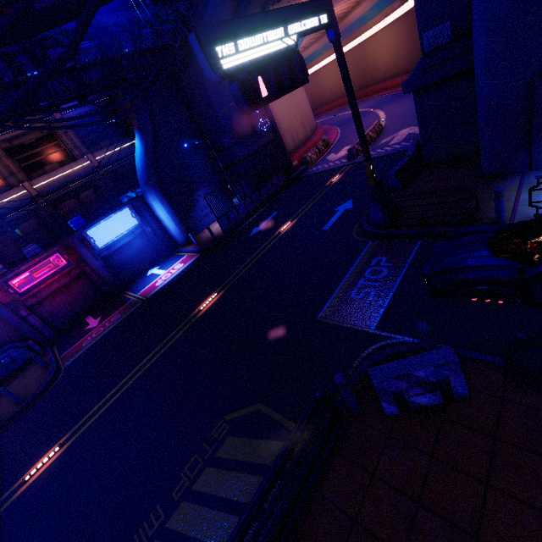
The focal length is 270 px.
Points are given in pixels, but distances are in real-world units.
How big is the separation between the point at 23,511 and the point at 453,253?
43.4 ft

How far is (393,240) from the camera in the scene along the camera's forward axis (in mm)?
9914

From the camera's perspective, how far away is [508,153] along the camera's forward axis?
9.34 m

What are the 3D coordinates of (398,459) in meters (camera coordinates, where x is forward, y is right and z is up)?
(4.54, 2.14, -3.16)

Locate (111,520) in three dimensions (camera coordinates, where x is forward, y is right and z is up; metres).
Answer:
(6.12, -3.61, -5.63)

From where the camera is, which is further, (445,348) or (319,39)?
(319,39)

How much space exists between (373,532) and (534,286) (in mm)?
5081

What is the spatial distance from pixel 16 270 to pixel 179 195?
11084 mm

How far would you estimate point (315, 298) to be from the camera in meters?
9.24

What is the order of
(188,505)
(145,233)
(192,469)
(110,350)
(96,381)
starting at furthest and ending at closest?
(145,233)
(110,350)
(96,381)
(192,469)
(188,505)

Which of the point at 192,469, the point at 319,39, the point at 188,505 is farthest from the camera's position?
the point at 319,39

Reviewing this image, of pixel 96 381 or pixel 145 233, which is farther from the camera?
pixel 145 233

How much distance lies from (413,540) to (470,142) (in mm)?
13953

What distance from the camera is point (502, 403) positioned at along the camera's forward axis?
4523mm

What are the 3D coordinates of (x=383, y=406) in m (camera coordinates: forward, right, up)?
(4.99, 2.07, -2.50)

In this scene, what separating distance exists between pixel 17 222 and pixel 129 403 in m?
20.3

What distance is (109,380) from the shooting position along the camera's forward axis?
10828mm

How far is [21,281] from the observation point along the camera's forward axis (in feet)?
53.0

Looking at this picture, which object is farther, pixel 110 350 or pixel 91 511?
pixel 110 350

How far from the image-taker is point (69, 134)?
2227cm

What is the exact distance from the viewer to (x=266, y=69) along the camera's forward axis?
6180mm

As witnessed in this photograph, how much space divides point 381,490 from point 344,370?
8.17 ft

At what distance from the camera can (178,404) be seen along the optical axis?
8102 millimetres
